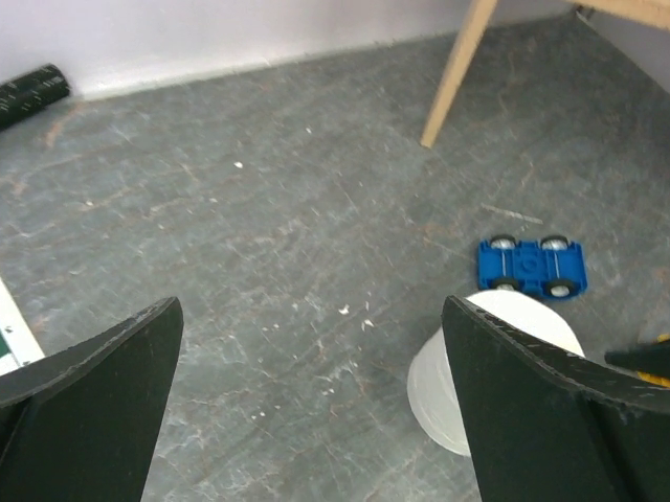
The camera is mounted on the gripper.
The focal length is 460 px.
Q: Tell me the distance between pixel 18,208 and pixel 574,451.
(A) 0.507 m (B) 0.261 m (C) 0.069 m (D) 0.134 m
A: A
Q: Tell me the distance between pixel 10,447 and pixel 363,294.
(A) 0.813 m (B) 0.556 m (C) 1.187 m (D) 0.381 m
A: D
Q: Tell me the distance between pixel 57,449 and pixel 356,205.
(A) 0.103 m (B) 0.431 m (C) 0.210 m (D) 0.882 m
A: B
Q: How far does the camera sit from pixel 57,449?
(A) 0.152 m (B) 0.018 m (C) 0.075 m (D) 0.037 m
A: C
